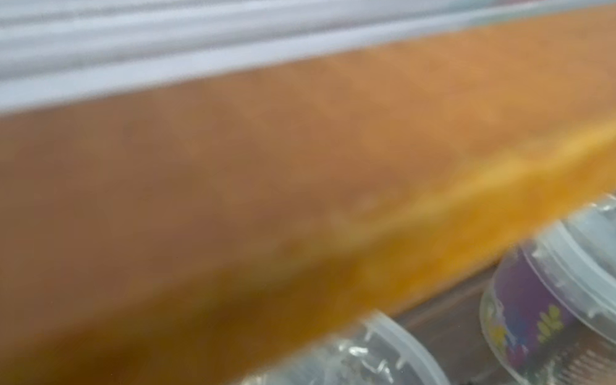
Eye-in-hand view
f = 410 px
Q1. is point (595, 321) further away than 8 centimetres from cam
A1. Yes

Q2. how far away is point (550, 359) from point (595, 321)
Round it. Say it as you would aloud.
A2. Three centimetres

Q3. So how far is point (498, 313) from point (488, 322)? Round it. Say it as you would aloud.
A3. One centimetre

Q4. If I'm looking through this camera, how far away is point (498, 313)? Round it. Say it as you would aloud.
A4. Seventeen centimetres

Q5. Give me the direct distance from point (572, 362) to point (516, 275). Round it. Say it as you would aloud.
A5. Three centimetres

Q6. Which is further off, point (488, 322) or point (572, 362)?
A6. Point (488, 322)

